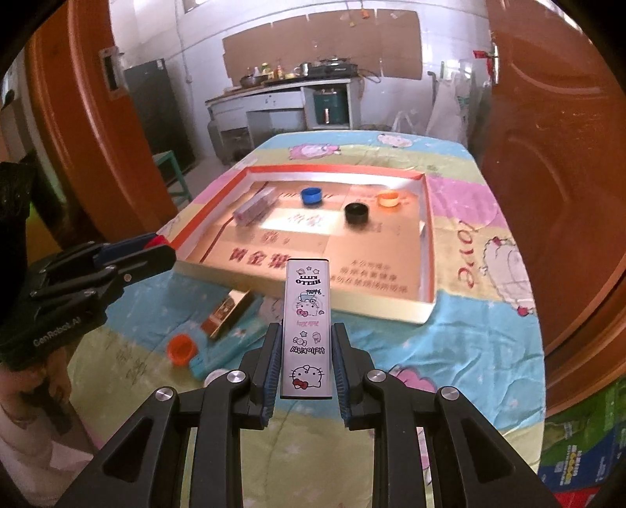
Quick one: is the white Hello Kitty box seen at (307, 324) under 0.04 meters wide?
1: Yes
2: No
1

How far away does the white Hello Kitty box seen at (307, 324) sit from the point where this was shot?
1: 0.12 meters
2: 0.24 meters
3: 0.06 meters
1

